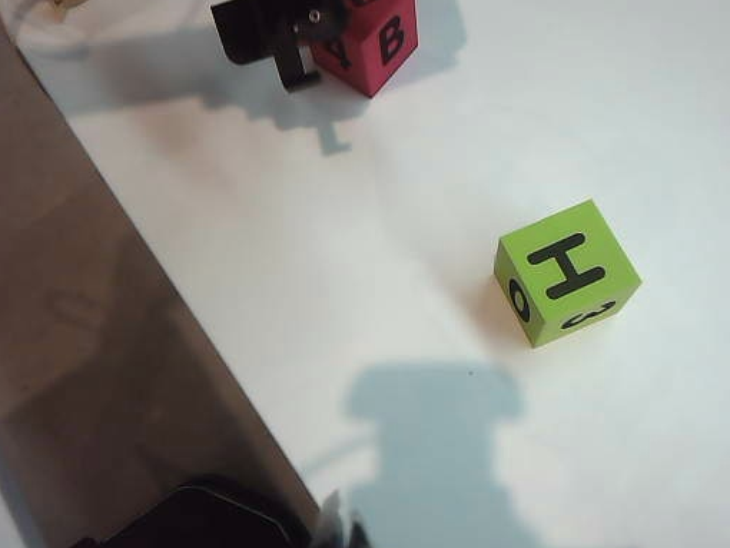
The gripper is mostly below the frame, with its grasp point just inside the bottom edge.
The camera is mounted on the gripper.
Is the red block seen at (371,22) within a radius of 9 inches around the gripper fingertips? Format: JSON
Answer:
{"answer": false}
